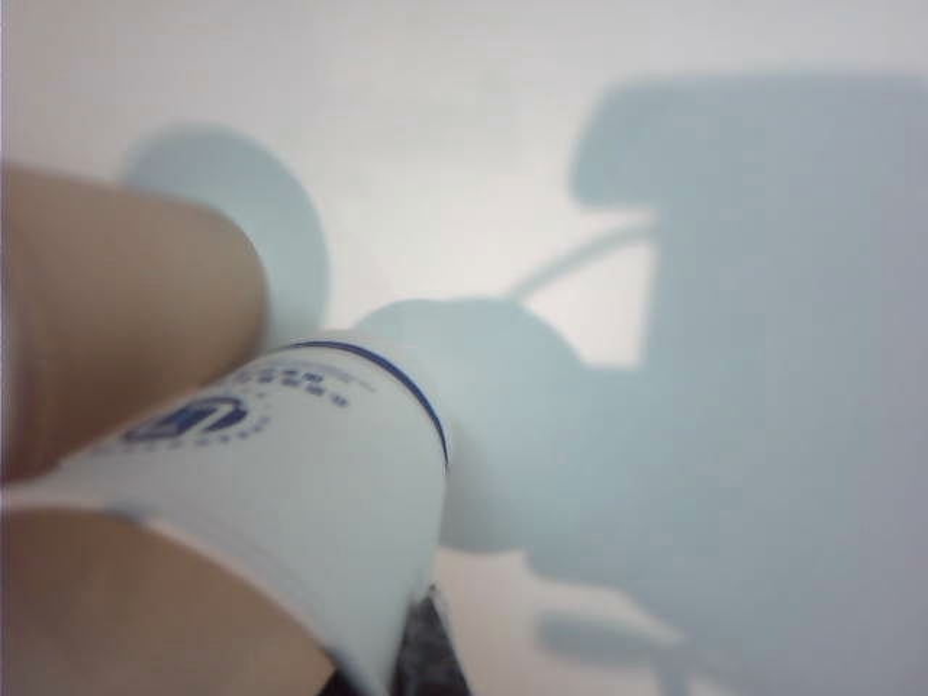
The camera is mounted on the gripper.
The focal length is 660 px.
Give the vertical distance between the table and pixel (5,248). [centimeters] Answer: about 8.7 centimetres
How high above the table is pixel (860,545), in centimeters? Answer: about 0.0 centimetres
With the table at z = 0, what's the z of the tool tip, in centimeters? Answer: about 9.8 centimetres
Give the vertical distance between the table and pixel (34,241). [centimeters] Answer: about 8.0 centimetres
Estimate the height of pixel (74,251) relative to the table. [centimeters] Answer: about 7.2 centimetres
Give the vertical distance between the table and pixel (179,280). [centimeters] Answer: about 4.5 centimetres
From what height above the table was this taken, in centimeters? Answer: about 17.8 centimetres
